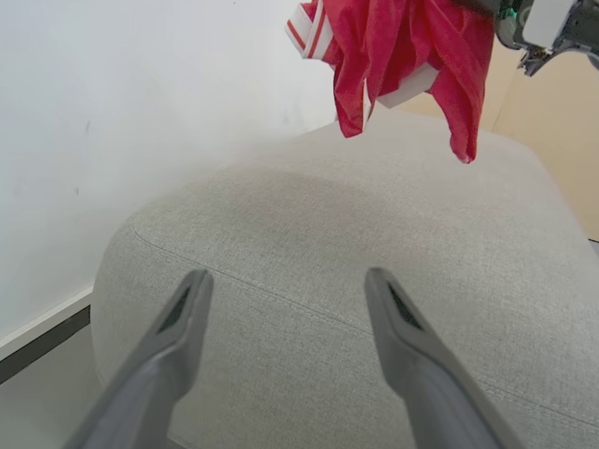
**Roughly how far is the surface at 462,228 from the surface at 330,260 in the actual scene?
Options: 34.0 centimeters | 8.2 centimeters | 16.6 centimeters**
16.6 centimeters

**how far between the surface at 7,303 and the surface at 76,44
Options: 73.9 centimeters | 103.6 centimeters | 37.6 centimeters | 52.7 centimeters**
37.6 centimeters

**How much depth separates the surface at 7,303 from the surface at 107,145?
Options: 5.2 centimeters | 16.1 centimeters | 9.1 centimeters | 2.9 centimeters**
9.1 centimeters

